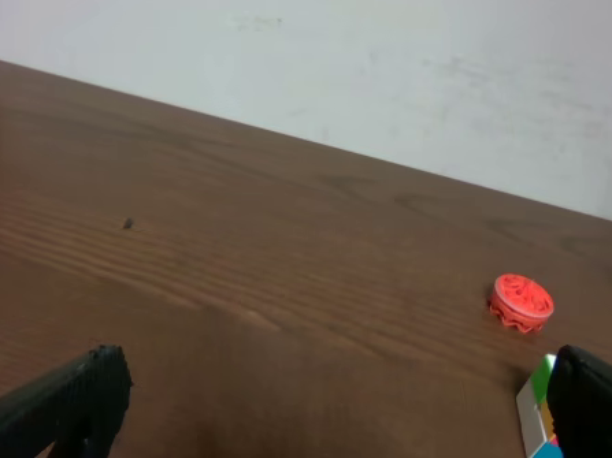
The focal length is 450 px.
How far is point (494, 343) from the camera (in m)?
0.360
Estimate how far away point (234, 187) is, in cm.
47.0
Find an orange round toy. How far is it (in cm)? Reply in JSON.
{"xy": [522, 302], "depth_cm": 37.5}
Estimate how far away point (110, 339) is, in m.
0.285
